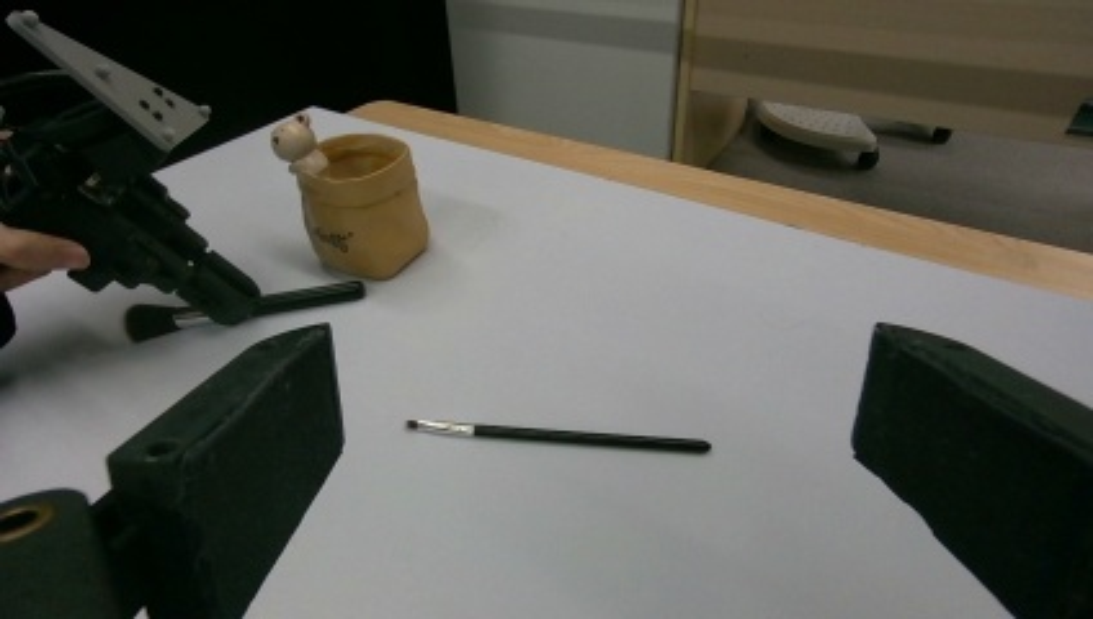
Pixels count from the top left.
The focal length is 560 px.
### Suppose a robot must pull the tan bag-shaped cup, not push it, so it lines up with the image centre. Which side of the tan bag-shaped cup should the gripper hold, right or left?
right

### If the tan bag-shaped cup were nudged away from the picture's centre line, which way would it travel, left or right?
left

